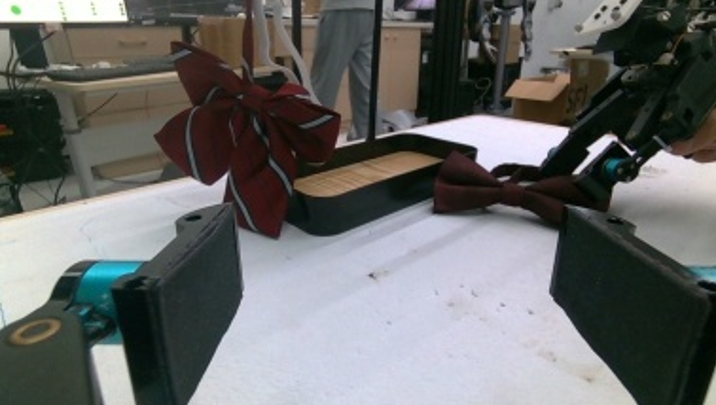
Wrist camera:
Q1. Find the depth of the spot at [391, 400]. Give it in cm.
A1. Approximately 16.4 cm.

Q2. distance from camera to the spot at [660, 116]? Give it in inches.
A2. Approximately 10.9 in.

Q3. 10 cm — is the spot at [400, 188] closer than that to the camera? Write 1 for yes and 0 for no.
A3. 0

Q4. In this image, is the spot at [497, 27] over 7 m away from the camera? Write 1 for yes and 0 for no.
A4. 0

